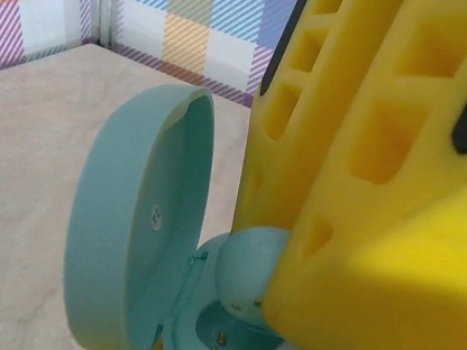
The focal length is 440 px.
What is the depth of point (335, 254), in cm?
5.0
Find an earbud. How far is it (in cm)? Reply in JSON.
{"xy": [250, 270], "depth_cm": 6.1}
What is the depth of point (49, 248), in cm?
39.2
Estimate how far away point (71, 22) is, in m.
0.756
